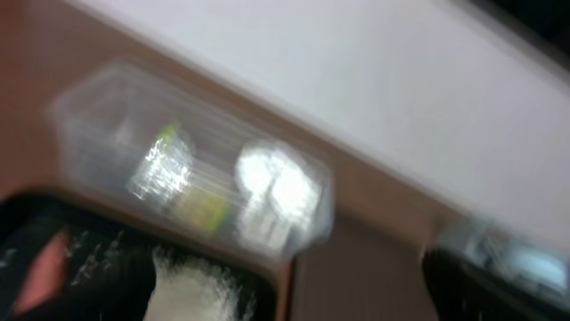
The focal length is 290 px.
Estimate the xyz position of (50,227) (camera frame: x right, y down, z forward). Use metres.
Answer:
(-0.235, 0.066, 0.284)

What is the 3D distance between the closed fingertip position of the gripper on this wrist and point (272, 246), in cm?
27.4

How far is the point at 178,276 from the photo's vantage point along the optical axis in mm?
310

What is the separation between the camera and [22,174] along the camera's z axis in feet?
1.015

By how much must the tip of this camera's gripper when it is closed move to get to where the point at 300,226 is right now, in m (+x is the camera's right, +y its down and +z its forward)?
(0.018, 0.048, 0.267)

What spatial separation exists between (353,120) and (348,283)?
395 millimetres

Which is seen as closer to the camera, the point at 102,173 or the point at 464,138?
the point at 102,173

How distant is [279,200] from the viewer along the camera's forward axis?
0.389 metres

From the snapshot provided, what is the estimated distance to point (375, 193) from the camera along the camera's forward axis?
0.631 m

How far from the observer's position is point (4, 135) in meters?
0.331

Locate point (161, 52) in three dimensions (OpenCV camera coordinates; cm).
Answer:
(-27.3, -23.6, 62.5)

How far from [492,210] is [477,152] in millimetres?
215

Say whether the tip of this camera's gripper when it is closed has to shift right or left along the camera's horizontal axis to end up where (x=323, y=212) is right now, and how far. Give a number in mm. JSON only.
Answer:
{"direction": "right", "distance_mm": 47}

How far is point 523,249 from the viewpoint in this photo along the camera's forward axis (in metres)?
0.549

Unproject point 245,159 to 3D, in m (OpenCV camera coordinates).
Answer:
(-0.061, -0.002, 0.420)

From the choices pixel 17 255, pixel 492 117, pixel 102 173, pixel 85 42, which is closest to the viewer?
pixel 17 255

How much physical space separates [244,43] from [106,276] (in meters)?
0.615

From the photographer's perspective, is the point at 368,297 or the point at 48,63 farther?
the point at 48,63

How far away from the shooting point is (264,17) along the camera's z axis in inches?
22.97

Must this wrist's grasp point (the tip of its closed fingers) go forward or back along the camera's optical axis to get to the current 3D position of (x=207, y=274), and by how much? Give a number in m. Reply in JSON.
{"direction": "forward", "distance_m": 0.232}

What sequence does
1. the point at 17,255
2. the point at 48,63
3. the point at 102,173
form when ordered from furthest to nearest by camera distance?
the point at 48,63 → the point at 102,173 → the point at 17,255

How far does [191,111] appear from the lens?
39.2 centimetres

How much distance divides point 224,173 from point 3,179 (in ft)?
0.816

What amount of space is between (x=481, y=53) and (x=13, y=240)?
77.1cm

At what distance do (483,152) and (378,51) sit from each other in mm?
372

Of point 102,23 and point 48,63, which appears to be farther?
point 102,23

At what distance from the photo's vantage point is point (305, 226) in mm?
364
